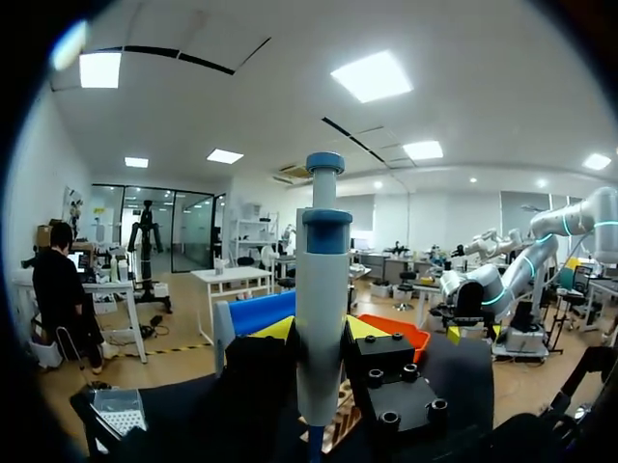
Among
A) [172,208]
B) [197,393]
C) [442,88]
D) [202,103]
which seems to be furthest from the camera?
[172,208]

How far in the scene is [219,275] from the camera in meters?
1.79

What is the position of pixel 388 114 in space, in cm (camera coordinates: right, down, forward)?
(83.6, -151.5, 199.2)

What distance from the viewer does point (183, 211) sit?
4.83 meters

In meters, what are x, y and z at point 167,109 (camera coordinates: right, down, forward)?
(-1.873, -1.645, 1.613)

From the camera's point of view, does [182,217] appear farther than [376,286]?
Yes

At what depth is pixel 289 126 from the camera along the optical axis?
97.31 inches

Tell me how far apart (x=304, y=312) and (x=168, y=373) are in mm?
1914

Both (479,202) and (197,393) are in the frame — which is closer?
(197,393)

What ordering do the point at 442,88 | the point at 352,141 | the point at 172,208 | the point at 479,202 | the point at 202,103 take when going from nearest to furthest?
the point at 442,88
the point at 202,103
the point at 352,141
the point at 479,202
the point at 172,208

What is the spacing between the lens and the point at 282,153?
11.281 ft

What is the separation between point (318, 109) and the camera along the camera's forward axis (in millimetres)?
2043

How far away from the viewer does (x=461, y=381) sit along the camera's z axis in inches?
14.95

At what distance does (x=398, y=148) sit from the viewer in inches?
112.05

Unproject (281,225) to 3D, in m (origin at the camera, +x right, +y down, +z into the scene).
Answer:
(-1.042, -0.462, 5.749)

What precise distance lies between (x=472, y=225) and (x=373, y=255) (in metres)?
2.77

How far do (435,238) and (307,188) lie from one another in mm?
3849

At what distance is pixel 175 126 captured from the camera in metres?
2.06

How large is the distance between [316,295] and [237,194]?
5.24m

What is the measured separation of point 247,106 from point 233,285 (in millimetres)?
3430

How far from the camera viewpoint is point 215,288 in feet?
12.28

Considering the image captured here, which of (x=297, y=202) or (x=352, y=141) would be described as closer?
(x=352, y=141)

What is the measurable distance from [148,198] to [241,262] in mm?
3663
